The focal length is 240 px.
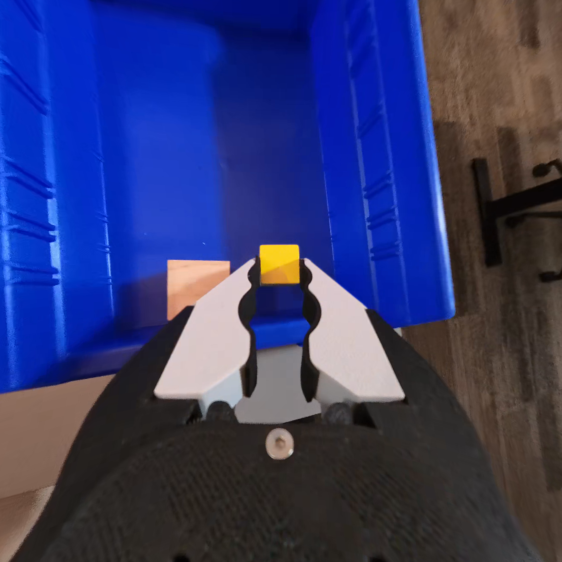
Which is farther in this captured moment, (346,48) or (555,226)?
(555,226)

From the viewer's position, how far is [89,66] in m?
0.172

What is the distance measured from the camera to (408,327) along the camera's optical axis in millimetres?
1090

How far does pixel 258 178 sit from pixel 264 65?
106 millimetres

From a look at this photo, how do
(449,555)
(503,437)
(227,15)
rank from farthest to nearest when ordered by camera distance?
1. (503,437)
2. (227,15)
3. (449,555)

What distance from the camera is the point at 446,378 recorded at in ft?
3.701

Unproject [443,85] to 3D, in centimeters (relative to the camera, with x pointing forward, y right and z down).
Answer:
(120.1, 83.0, -99.4)

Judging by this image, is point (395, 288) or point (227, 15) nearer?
point (395, 288)

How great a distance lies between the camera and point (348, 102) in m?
0.185

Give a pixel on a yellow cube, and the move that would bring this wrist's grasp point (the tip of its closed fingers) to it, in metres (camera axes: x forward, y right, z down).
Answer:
(279, 261), offset (-0.016, -0.001, 0.003)

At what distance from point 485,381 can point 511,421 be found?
27.3 centimetres

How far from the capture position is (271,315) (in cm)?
19.6

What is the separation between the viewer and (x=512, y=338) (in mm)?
1242

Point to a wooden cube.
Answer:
[194,279]

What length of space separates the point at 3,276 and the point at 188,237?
10.6 centimetres

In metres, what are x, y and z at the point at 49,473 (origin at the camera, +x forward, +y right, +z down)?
(0.162, -0.158, 0.132)

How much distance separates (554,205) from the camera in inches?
52.06

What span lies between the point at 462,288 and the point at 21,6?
4.896ft

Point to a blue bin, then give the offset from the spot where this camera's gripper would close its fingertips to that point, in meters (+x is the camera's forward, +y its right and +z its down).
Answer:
(182, 137), offset (0.041, -0.081, -0.104)

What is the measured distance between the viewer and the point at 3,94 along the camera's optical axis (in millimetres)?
104
